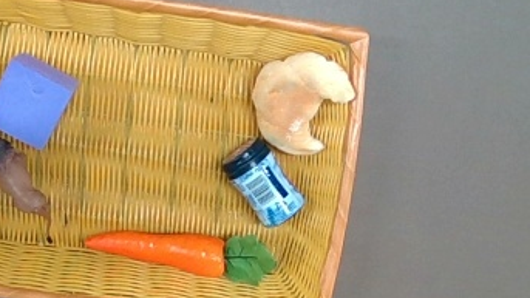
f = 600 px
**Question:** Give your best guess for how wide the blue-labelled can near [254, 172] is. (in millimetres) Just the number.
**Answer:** 42

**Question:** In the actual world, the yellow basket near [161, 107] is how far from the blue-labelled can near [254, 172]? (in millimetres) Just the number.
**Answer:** 112

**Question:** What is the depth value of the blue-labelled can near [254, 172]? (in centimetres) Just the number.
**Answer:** 56.1

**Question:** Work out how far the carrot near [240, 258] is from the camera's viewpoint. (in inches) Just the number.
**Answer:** 23.4

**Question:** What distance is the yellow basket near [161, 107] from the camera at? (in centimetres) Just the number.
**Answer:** 58.7

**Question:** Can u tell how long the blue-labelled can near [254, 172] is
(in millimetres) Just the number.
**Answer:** 82

